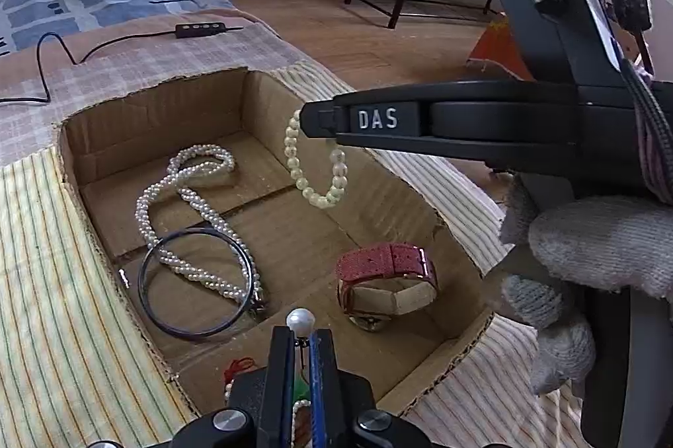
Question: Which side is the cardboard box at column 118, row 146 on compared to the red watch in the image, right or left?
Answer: Left.

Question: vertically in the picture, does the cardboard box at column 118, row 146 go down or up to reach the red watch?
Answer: Down.

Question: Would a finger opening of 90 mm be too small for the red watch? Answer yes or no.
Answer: No.

